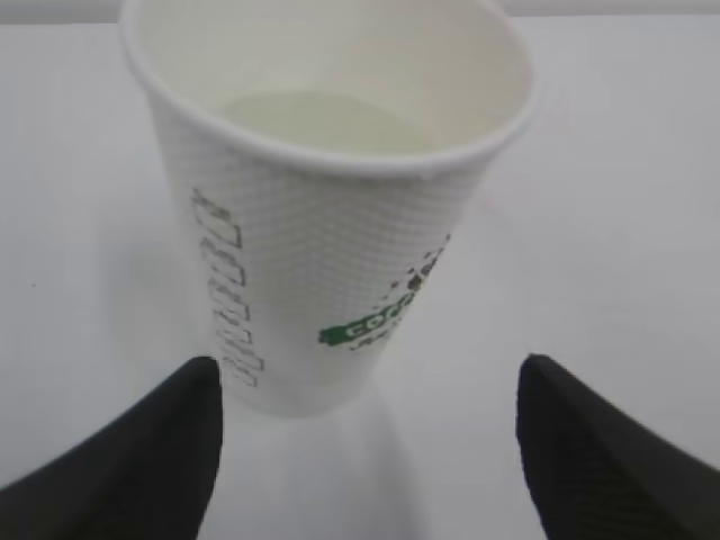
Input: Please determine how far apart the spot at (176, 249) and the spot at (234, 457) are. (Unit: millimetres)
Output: 91 mm
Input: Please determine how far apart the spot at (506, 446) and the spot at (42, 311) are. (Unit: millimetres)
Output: 166 mm
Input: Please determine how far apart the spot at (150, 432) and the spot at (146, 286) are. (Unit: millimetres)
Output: 136 mm
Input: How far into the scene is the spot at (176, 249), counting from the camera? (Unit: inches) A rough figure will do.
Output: 9 in
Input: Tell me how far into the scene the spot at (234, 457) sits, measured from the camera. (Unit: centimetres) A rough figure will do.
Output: 17 cm
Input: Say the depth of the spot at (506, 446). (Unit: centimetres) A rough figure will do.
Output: 19 cm
